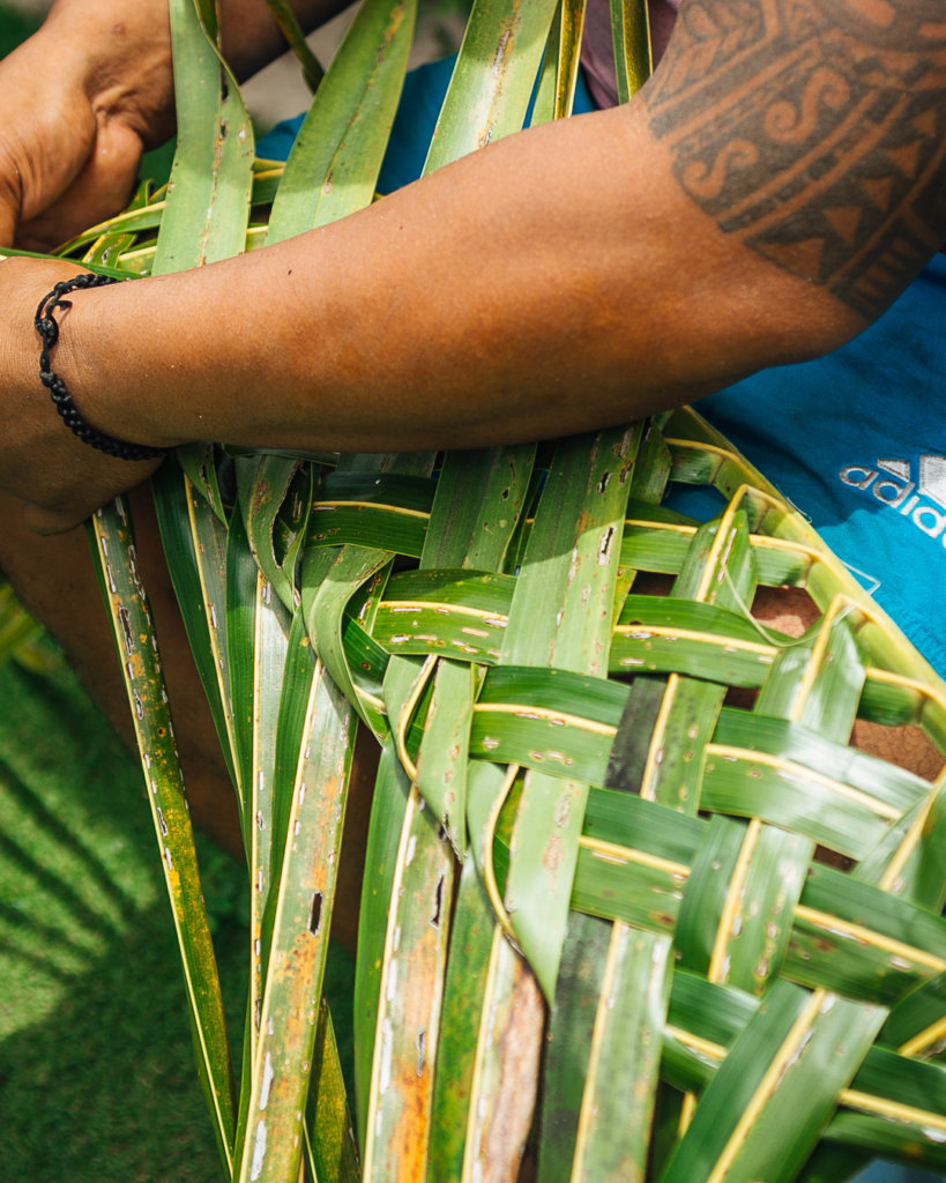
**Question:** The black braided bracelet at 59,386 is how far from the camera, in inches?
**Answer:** Approximately 19.1 in.

